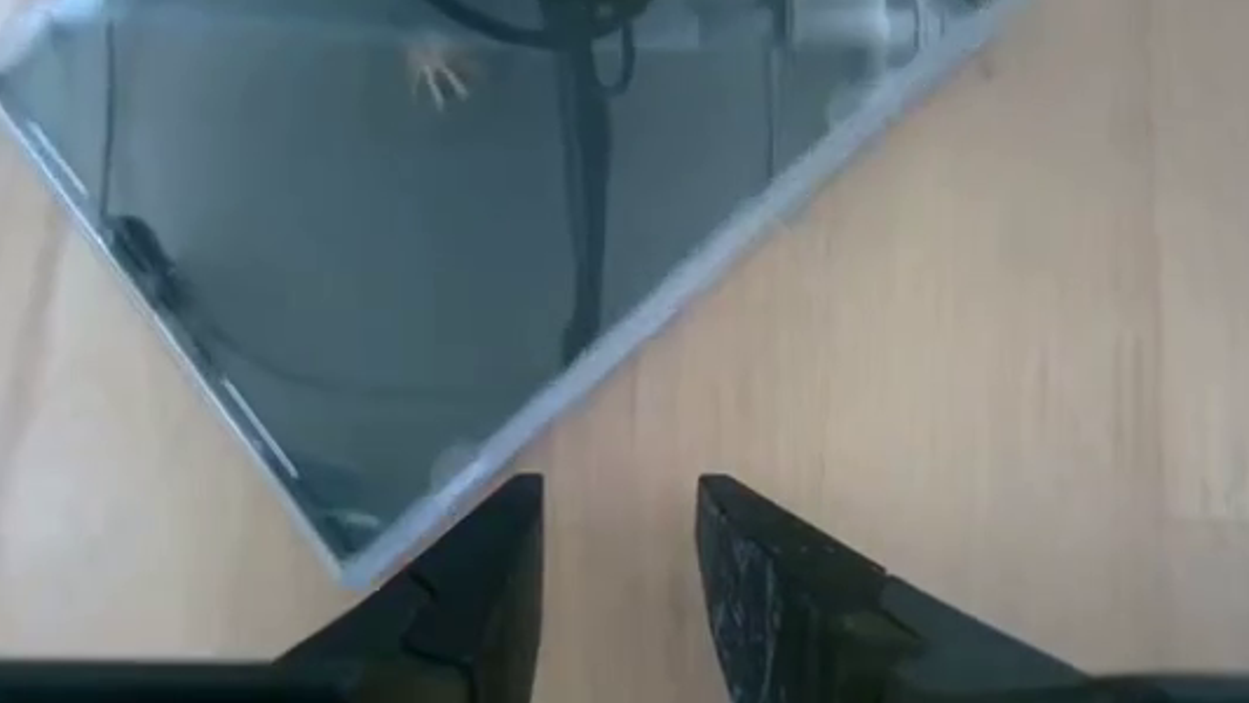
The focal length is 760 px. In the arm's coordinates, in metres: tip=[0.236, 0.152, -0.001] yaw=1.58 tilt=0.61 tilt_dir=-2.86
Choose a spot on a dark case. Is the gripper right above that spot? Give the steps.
Dark case: at (350, 556)
Going straight down, the gripper lands at: (625, 528)
Offset right in the image ≈ -0.044 m
Offset up in the image ≈ -0.005 m
Image right, in the arm's axes = (cos(yaw), sin(yaw)) = (cos(1.58), sin(1.58)) = (-0.009, 1.000)
Image up, in the arm's axes = (-sin(yaw), cos(yaw)) = (-1.000, -0.009)
Move = offset right × image right + offset up × image up = -0.044 × (-0.009, 1.000) + (-0.005) × (-1.000, -0.009) = (0.005, -0.044) m
New position = tip + move = (0.236, 0.152) + (0.005, -0.044) = (0.241, 0.108) m
Distance to move = √(0.005² + (-0.044)²) = 0.044 m
Lined up (within 0.02 m)? 0.044 ≥ 0.02, so no
